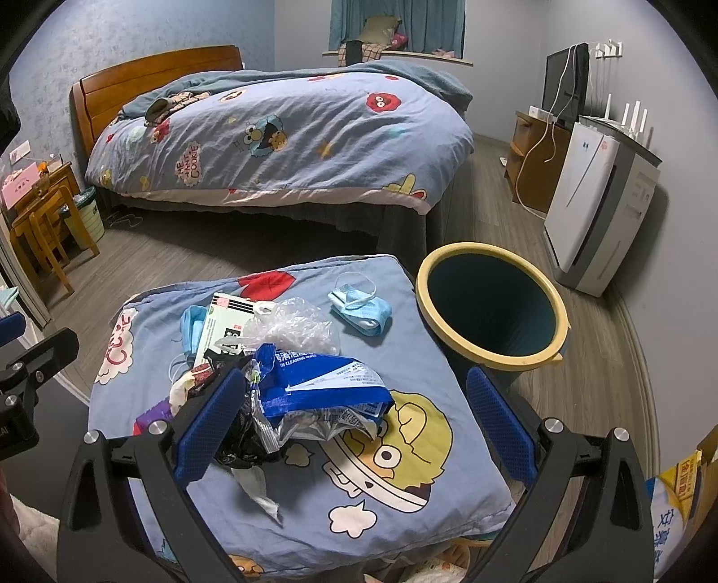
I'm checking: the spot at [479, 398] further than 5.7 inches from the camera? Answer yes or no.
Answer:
no
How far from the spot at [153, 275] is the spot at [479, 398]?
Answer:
40.9 inches
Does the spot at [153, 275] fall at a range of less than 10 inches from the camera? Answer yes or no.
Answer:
no
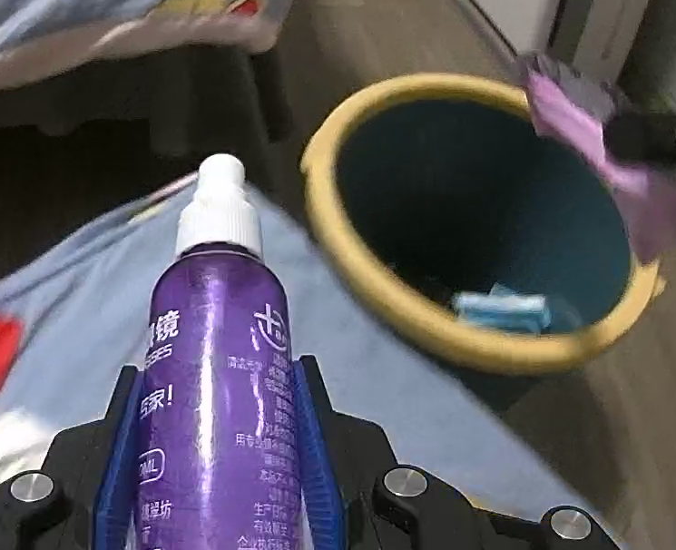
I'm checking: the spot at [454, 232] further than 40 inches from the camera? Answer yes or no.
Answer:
no
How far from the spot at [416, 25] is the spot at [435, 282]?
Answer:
27.0 inches
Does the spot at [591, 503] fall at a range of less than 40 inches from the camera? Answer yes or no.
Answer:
yes
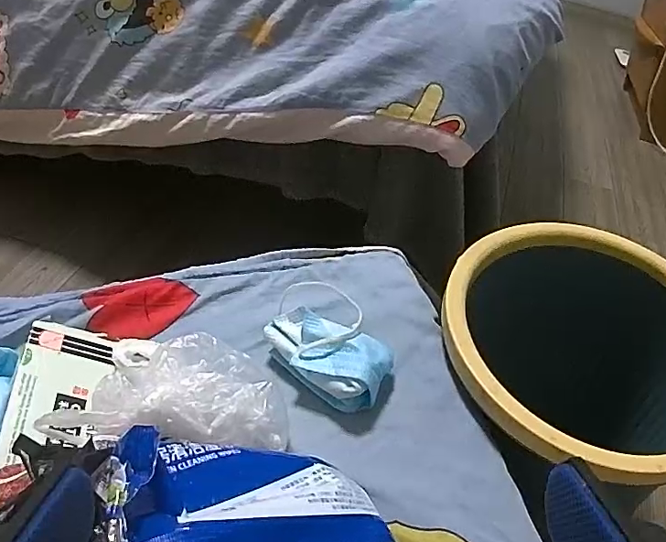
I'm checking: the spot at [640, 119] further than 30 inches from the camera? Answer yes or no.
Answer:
yes
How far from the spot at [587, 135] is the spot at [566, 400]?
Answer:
38.3 inches
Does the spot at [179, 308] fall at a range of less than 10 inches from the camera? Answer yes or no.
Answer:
no
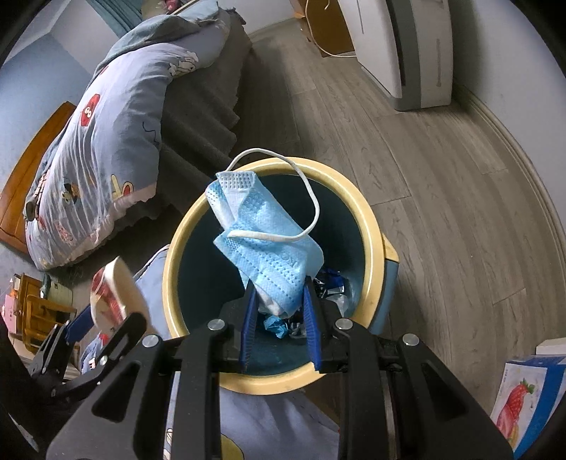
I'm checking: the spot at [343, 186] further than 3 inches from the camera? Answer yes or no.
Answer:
yes
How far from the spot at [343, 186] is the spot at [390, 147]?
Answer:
16.6 inches
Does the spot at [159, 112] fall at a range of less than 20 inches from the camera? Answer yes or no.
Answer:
yes
